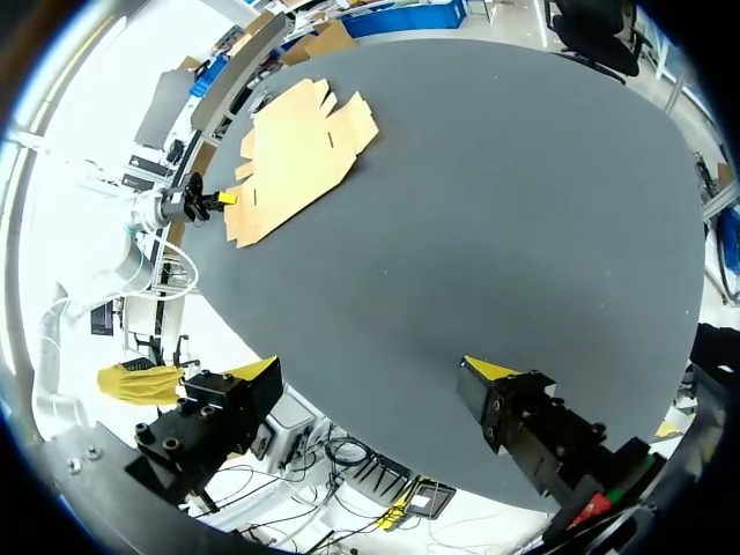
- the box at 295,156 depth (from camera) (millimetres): 392
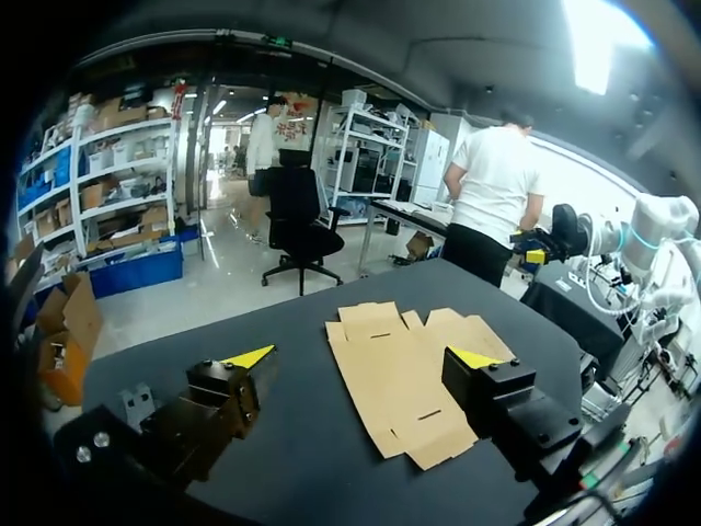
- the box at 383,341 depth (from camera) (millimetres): 445
